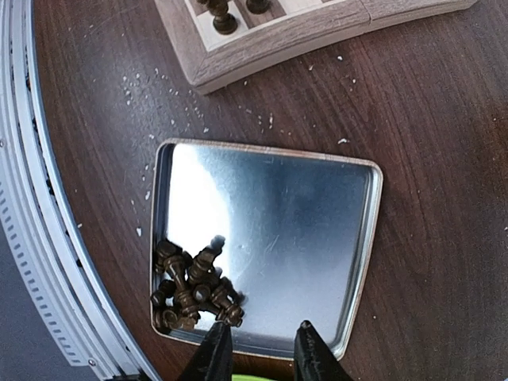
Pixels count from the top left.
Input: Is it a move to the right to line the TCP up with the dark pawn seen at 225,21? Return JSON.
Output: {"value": false}
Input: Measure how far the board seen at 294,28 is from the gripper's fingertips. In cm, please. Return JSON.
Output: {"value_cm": 18.3}
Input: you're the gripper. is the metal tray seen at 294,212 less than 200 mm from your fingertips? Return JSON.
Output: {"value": true}
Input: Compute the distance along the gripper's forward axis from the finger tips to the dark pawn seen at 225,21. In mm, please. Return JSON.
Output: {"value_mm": 124}
